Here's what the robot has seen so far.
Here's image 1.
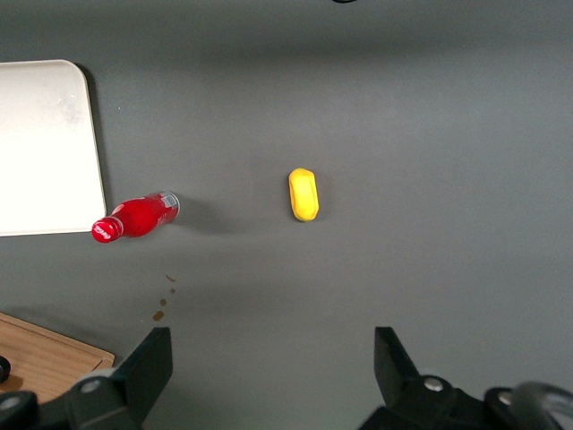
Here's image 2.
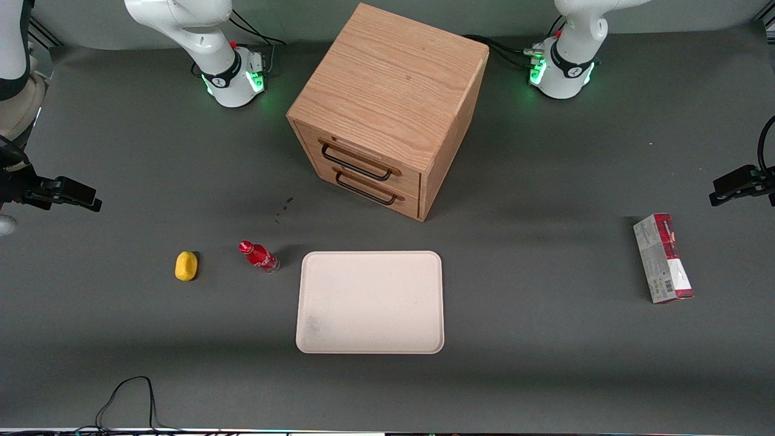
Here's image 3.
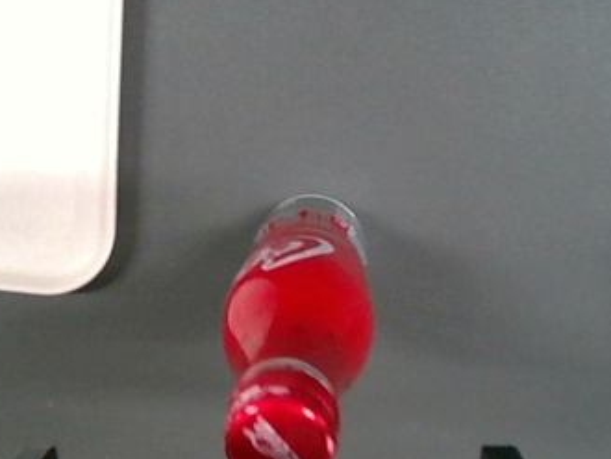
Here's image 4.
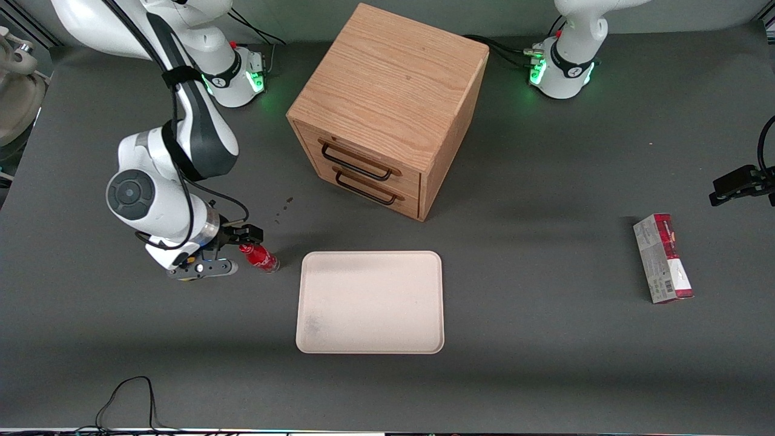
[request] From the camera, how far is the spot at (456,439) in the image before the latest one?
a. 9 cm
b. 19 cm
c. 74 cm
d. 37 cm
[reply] d. 37 cm
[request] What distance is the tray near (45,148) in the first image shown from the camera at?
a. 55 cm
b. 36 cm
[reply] a. 55 cm
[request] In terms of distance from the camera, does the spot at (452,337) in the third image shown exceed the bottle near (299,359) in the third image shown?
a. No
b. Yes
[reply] b. Yes
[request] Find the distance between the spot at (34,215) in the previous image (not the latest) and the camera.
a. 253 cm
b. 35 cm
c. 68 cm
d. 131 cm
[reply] b. 35 cm
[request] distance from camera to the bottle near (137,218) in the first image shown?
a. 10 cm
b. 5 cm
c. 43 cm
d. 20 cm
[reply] c. 43 cm
